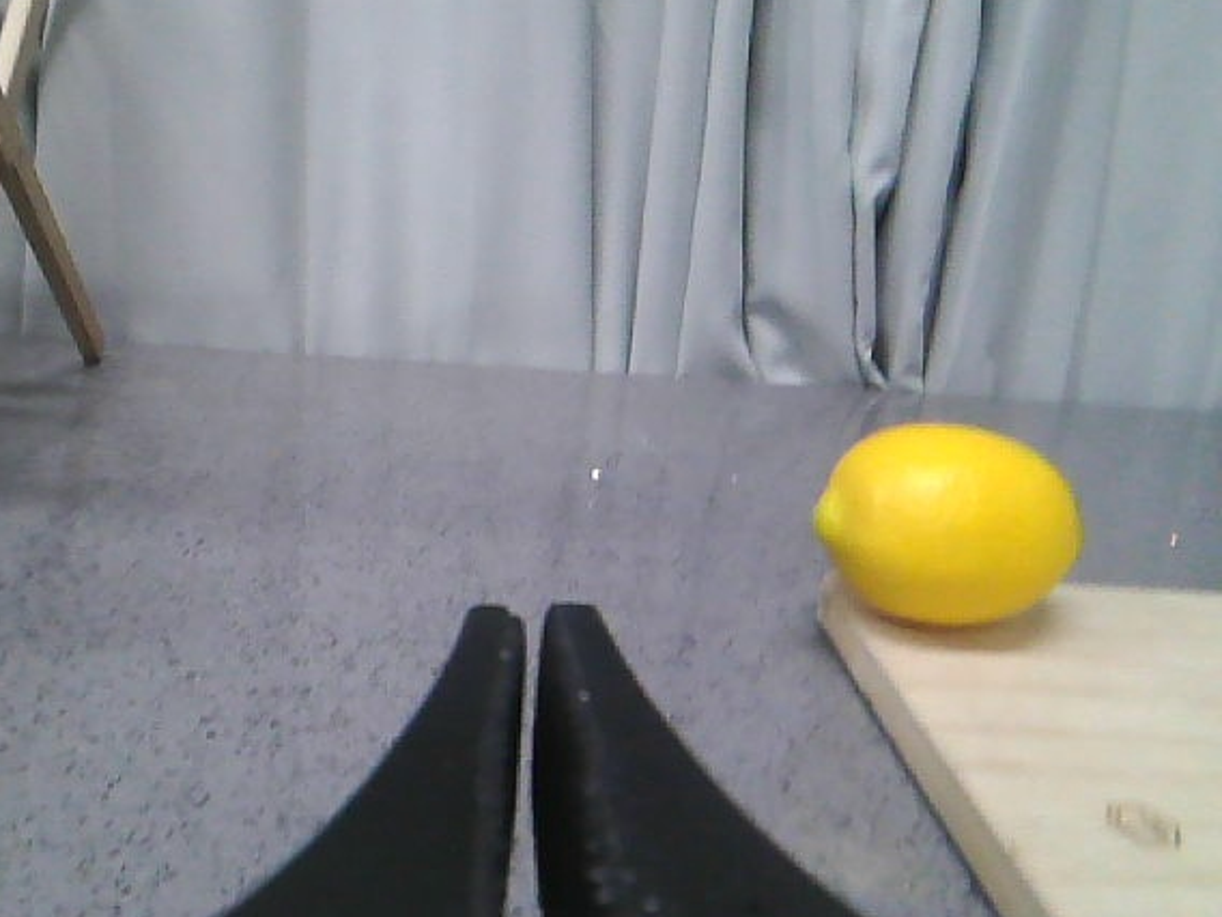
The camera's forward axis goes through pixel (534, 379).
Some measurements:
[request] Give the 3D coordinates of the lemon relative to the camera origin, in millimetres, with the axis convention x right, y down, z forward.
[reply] (126, 44, 326)
